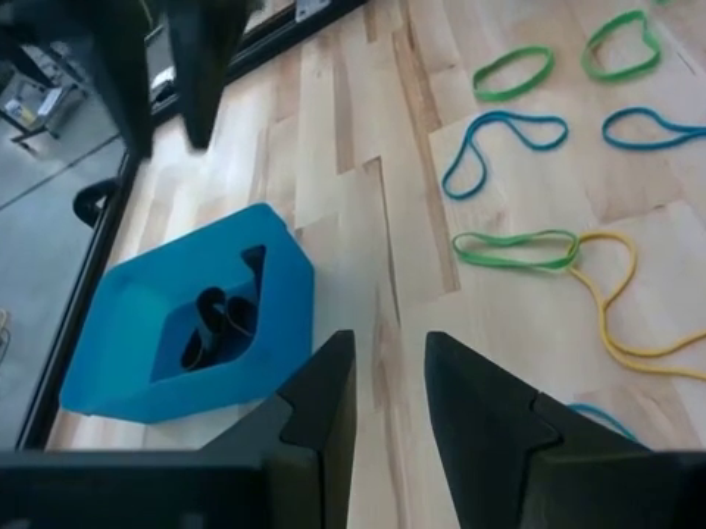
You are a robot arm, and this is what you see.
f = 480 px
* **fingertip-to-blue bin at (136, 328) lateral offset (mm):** left by 198
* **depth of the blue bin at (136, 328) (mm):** 417
